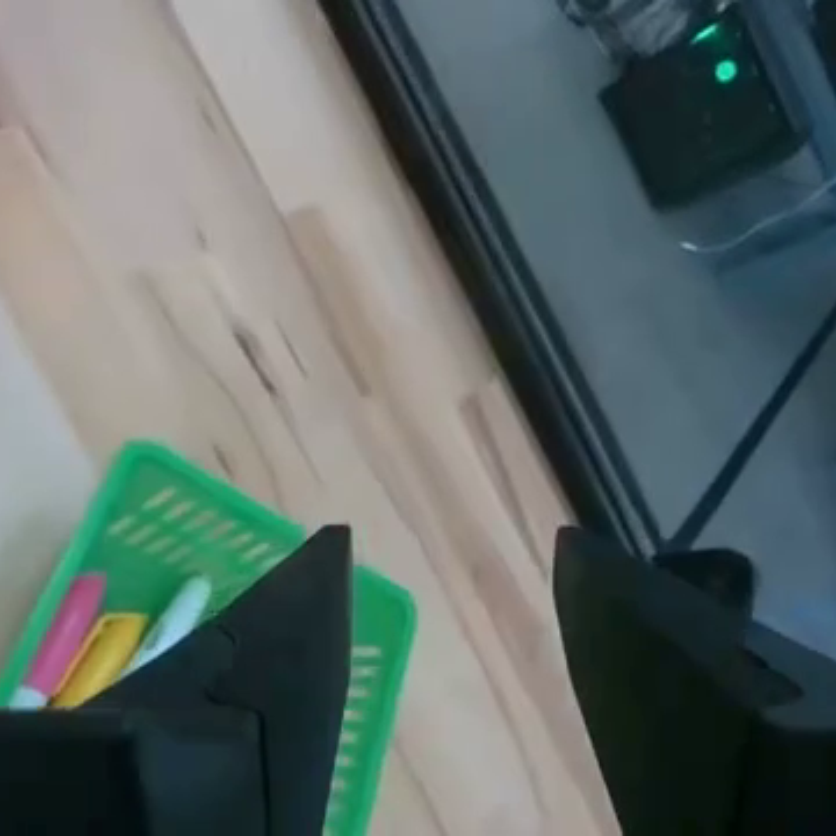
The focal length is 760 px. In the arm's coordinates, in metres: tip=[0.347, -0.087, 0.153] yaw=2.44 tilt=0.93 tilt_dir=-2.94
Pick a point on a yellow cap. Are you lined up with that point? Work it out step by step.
Yellow cap: at (110, 646)
Going straight down, the gripper lands at: (82, 609)
Gap right in the image ≈ 0.010 m
Gap up in the image ≈ -0.010 m
Image right, in the arm's axes = (cos(yaw), sin(yaw)) = (cos(2.44), sin(2.44)) = (-0.764, 0.645)
Image up, in the arm's axes = (-sin(yaw), cos(yaw)) = (-0.645, -0.764)
Move = gap right * image right + gap up * image up = 0.010 * (-0.764, 0.645) + (-0.010) * (-0.645, -0.764) = (-0.001, 0.014) m
Target = tip + move = (0.347, -0.087) + (-0.001, 0.014) = (0.346, -0.073) m
Distance to move = sqrt((-0.001)^2 + 0.014^2) = 0.014 m
Lined up (within 0.02 m)? 0.014 < 0.02, so yes
